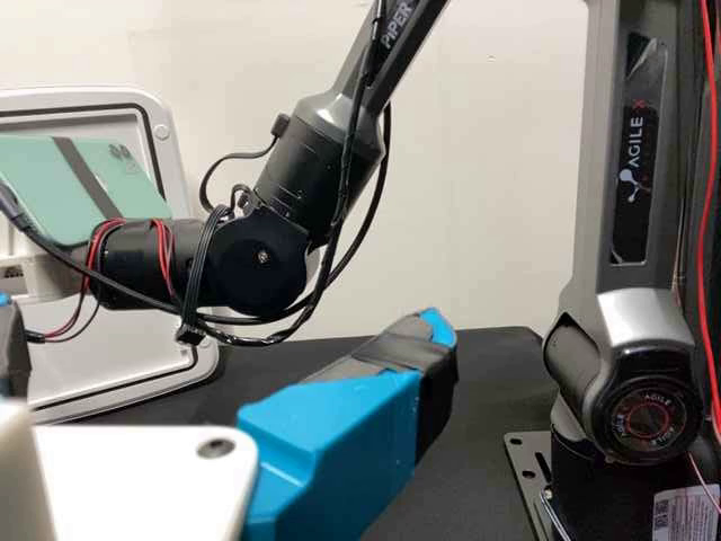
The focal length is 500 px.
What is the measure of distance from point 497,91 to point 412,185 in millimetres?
166

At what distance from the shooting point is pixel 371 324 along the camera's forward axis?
784mm

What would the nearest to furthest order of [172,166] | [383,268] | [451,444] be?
[451,444] < [172,166] < [383,268]

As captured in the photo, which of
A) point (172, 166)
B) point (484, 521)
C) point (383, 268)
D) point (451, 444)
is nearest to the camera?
point (484, 521)

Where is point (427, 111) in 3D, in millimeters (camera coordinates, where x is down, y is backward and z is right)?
(-221, -693, 95)

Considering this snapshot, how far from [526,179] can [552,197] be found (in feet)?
0.154

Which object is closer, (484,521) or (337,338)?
(484,521)

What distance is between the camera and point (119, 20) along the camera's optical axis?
0.650 m

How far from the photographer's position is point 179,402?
2.065 ft

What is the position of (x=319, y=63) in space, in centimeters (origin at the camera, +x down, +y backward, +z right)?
(-27.5, -66.8, -5.1)

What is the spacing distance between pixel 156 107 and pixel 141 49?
0.125m

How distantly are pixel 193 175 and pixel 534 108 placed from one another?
18.88 inches

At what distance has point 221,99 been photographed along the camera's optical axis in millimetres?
681

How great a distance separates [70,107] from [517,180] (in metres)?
0.567

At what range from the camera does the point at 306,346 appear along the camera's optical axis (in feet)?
2.495

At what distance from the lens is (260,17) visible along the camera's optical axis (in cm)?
65.3

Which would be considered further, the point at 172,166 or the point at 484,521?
the point at 172,166

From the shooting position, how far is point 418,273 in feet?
2.501

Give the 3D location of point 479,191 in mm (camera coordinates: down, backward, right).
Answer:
(-117, -724, 174)

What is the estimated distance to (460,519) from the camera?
39.1cm

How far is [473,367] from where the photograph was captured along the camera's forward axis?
635 mm

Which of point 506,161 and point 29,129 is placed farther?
point 506,161

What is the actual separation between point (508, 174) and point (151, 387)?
559 mm
